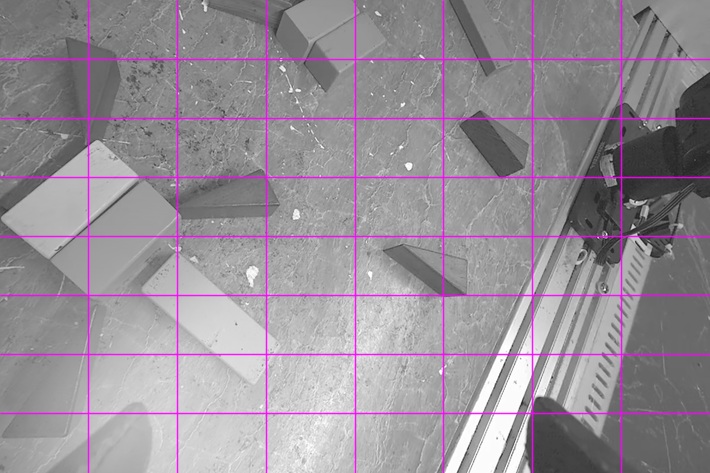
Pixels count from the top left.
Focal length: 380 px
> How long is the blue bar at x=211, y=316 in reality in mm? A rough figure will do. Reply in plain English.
Looks like 86 mm.
